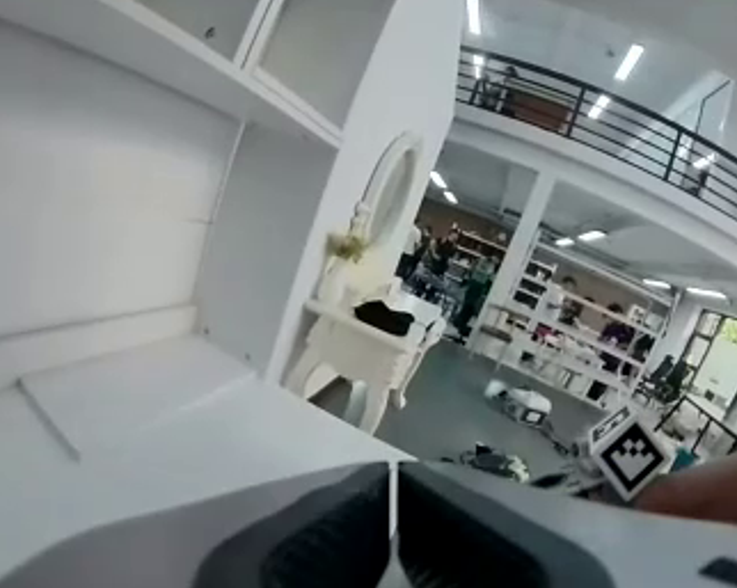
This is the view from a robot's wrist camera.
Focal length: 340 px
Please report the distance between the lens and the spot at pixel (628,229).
The depth is 4043 millimeters.
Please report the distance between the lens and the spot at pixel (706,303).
The depth is 4259 millimeters.
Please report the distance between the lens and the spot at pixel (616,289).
The depth is 4416 millimeters.
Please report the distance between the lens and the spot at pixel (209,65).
The depth is 303 millimeters.
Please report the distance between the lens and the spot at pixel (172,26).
The depth is 240 millimeters.
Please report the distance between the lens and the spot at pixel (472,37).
The depth is 4339 millimeters.
